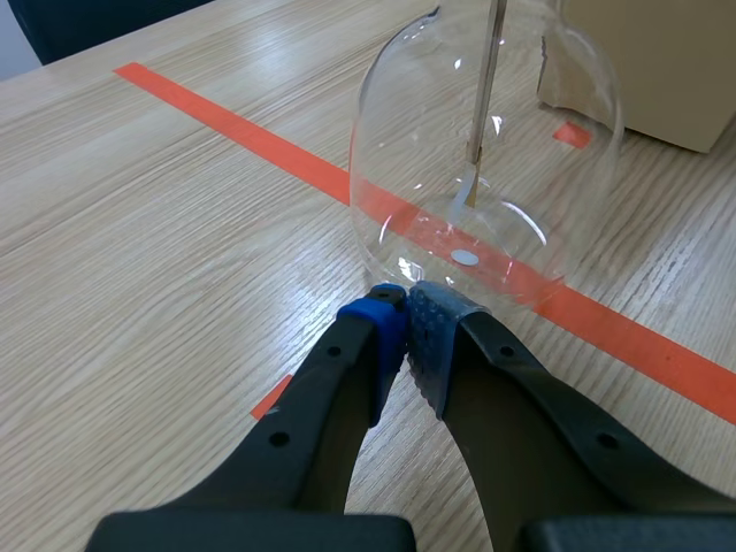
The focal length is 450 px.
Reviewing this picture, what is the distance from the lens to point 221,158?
0.264 metres

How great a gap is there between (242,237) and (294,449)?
0.514 feet

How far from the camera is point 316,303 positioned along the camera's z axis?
189 mm

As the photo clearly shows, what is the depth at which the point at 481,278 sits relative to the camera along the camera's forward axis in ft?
0.603

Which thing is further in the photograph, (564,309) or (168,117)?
(168,117)

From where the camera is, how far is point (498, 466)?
0.107 meters

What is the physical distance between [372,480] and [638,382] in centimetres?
9.9

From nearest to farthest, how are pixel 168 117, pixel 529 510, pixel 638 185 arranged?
pixel 529 510
pixel 638 185
pixel 168 117

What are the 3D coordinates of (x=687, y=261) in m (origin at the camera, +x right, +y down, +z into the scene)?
(0.135, -0.010, 0.190)

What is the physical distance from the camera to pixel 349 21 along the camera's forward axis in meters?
0.385

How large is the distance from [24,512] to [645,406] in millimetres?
206

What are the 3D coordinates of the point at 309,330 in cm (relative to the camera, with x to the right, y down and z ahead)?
(-2.4, 1.8, 18.1)

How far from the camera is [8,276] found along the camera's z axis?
21.2cm

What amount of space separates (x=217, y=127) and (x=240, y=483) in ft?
0.866

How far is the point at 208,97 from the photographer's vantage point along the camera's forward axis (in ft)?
1.030

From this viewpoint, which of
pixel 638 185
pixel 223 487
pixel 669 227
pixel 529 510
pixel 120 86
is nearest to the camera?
pixel 223 487

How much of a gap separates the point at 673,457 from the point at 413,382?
0.085m

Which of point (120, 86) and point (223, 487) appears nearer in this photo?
point (223, 487)

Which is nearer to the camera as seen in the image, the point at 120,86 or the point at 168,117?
the point at 168,117

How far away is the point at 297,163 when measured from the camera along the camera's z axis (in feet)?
0.836

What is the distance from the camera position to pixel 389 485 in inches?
5.54

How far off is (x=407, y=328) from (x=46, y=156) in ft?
0.877

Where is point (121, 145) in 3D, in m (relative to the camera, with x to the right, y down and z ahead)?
(-0.157, -0.088, 0.281)
